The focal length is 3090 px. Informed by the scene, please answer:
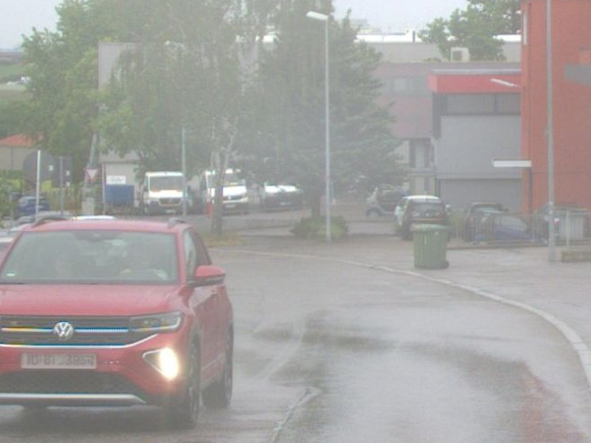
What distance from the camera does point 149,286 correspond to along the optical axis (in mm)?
23257

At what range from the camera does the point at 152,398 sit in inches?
903

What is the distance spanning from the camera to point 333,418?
22.9 m

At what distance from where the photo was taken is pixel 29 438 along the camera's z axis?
21.3 m

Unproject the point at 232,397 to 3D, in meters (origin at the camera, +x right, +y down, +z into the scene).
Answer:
(-0.48, 1.34, 23.63)

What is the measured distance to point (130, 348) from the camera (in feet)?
74.5

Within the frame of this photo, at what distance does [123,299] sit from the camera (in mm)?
23149

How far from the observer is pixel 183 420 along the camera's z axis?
22892 millimetres

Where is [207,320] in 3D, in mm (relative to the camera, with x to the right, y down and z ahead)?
(-656, 732, 23108)

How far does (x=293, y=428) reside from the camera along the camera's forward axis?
2281 centimetres

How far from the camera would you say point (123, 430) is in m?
22.7
